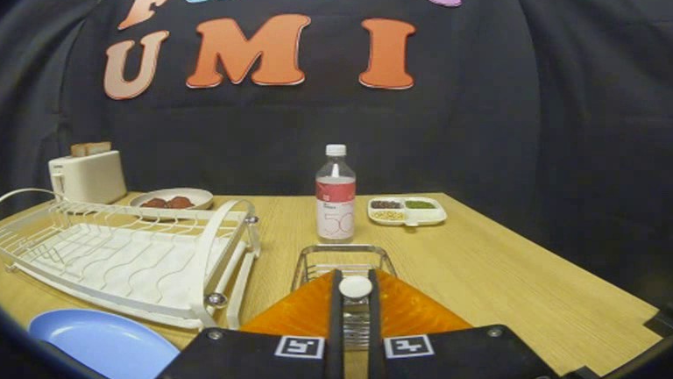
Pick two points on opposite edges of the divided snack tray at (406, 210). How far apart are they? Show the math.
Actual size ~ 16.6 cm
Opposite edges: (366, 211), (445, 211)
Size in the image = 445 - 366 = 79 px
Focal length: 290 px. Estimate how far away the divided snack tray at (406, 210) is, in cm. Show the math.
Depth = focal length * actual size / size in the image = 290 * 16.6 / 79 = 60.9 cm
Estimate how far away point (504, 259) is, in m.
0.373
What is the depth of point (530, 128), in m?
0.811
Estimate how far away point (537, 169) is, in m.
0.814
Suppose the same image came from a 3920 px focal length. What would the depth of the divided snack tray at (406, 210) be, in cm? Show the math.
Depth = focal length * actual size / size in the image = 3920 * 16.6 / 79 = 823.7 cm
